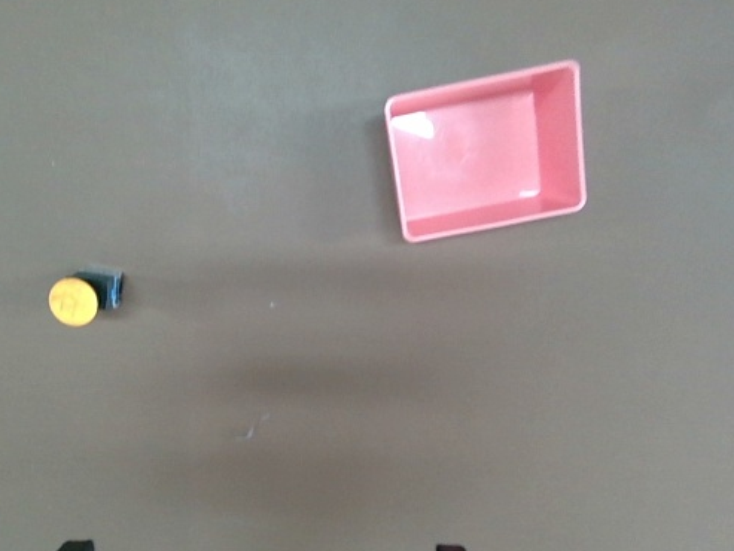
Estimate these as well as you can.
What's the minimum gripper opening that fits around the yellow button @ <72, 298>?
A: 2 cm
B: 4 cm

B

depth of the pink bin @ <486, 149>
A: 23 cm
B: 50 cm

B

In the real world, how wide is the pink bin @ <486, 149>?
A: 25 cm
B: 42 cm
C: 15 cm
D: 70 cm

C

